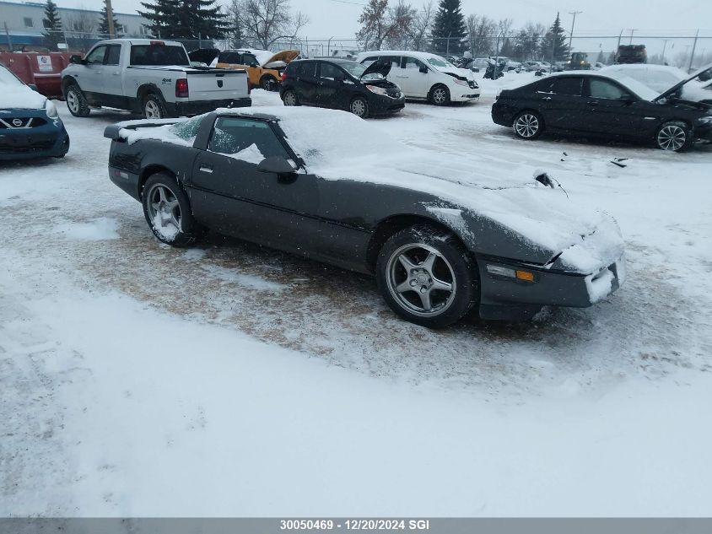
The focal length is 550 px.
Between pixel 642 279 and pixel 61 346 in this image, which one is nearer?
pixel 61 346

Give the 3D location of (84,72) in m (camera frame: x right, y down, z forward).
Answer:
(-6.31, -4.53, 12.71)

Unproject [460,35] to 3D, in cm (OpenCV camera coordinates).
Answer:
(1020, -2272, 5354)

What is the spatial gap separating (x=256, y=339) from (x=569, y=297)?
197 cm

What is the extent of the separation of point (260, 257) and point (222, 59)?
62.8ft

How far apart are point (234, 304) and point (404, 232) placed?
140 centimetres

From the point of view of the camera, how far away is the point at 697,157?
9919 mm

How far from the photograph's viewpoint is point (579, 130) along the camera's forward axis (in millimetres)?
11082

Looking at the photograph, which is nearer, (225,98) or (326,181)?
(326,181)

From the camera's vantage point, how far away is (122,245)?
17.1 ft

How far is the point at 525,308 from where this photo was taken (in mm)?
3409

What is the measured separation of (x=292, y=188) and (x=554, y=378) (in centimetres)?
228

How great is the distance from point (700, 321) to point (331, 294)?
2.69 m

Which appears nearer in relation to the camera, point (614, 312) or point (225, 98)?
point (614, 312)

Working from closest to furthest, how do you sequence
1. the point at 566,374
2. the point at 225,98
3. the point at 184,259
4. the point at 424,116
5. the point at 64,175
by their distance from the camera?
the point at 566,374 → the point at 184,259 → the point at 64,175 → the point at 225,98 → the point at 424,116

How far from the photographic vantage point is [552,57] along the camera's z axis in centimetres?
2504

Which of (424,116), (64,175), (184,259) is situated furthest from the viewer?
(424,116)

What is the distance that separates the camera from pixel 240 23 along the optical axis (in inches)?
1968

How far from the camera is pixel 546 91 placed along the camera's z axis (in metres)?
11.4

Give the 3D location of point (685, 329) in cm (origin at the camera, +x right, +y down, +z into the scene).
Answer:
(230, 44, 381)

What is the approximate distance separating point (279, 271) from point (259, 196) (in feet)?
2.33

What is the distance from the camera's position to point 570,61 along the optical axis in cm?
3148

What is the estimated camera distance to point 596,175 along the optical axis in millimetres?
8511
